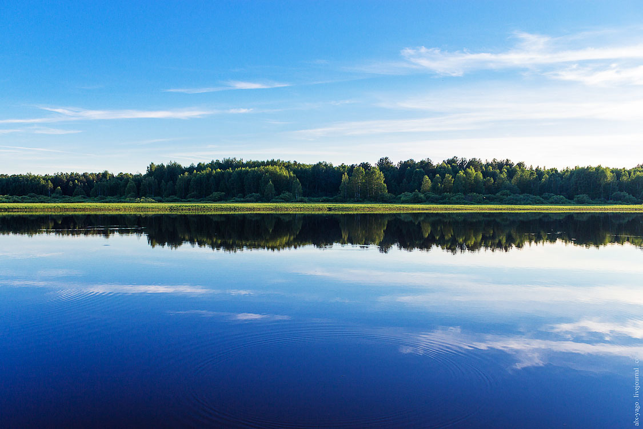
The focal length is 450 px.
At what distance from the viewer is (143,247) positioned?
28.5 meters

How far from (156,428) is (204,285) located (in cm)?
1050

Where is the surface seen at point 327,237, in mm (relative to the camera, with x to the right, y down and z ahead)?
(468, 1848, 36781)

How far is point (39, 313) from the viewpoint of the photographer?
13180 mm

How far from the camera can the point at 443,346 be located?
10570mm

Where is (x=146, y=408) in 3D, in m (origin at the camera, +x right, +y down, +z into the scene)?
(-2.98, 3.29, 7.64)

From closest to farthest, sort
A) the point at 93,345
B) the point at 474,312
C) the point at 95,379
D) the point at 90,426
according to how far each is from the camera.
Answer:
1. the point at 90,426
2. the point at 95,379
3. the point at 93,345
4. the point at 474,312

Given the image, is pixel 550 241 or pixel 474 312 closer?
pixel 474 312

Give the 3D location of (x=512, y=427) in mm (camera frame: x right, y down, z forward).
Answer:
(3088, 3434, 7246)

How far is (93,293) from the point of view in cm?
1571

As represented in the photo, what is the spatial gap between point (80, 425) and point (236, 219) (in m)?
52.2

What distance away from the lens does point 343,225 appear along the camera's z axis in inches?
1983

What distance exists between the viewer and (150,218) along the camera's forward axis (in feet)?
203

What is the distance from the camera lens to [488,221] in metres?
59.1

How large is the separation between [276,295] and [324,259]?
28.5ft

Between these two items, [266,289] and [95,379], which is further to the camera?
[266,289]

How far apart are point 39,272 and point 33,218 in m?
49.5

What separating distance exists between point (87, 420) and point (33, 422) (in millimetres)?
832

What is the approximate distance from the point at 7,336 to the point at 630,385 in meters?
14.0

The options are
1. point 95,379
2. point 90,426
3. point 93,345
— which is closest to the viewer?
point 90,426

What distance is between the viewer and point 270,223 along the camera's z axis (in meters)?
52.6

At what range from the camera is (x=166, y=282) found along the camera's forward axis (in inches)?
702

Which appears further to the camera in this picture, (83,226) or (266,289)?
(83,226)
